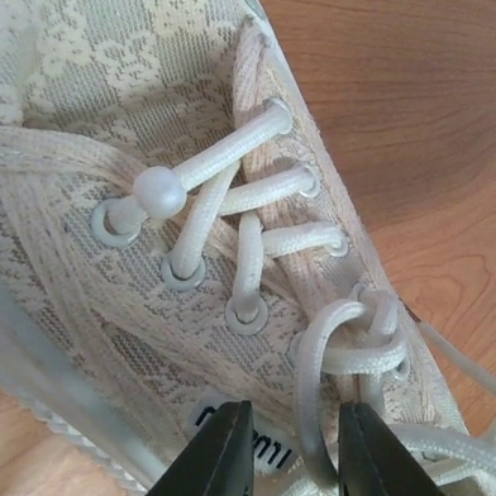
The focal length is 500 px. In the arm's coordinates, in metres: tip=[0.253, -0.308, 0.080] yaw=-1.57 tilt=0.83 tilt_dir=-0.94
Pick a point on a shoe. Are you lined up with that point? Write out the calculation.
Shoe: pixel (128, 229)
Spot straight below the gripper: (297, 432)
Offset right in the image ≈ -0.026 m
Offset up in the image ≈ 0.039 m
Image right, in the arm's axes = (cos(yaw), sin(yaw)) = (cos(-1.57), sin(-1.57)) = (0.001, -1.000)
Image up, in the arm's axes = (-sin(yaw), cos(yaw)) = (1.000, 0.001)
Move = offset right × image right + offset up × image up = -0.026 × (0.001, -1.000) + 0.039 × (1.000, 0.001) = (0.039, 0.026) m
Target = tip + move = (0.253, -0.308) + (0.039, 0.026) = (0.292, -0.282) m
Distance to move = √(0.039² + 0.026²) = 0.047 m
Lined up (within 0.02 m)? 0.047 ≥ 0.02, so no
